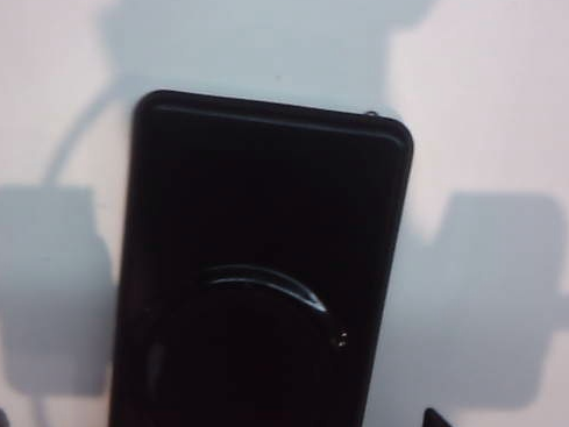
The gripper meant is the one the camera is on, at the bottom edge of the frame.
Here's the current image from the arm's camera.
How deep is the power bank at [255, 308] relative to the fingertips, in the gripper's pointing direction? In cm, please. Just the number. 4
